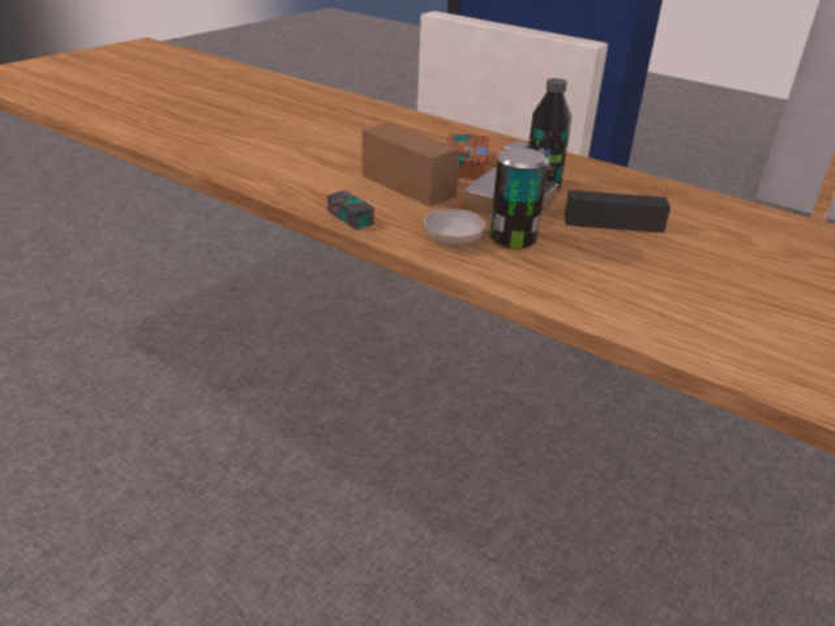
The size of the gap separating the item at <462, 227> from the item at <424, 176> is 6 centimetres.
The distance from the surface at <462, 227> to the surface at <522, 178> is 13 centimetres.
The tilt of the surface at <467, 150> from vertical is 90°.
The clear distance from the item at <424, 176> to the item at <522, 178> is 11 centimetres.
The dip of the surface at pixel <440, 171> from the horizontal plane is 90°.
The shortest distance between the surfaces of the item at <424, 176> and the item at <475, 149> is 4 centimetres.
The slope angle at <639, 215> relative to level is 90°.
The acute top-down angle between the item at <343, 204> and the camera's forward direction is 40°.
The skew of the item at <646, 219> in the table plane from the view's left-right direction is 6°.
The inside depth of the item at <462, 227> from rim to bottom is 2 centimetres.
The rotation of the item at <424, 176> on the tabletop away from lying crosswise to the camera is 45°.
